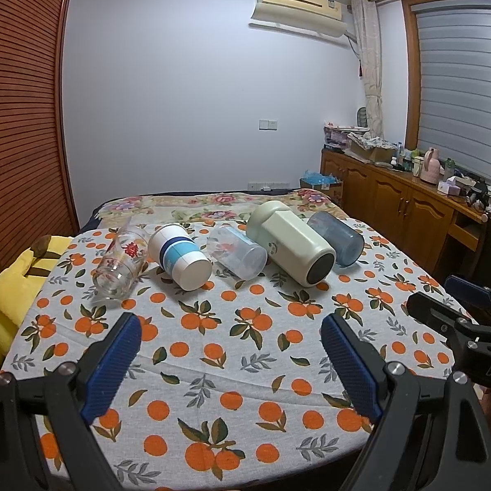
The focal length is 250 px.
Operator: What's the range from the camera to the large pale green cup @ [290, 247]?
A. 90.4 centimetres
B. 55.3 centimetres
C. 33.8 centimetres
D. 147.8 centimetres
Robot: C.
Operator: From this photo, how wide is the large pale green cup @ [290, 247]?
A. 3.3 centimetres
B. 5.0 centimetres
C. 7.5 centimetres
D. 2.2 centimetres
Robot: C.
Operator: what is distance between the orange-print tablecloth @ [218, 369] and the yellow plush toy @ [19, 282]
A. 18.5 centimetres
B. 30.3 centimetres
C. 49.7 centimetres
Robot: C.
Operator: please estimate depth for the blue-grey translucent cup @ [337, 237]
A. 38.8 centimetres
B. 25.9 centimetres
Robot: A.
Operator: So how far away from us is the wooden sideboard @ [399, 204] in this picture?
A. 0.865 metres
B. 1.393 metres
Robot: B.
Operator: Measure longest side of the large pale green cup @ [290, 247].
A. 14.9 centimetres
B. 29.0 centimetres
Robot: A.
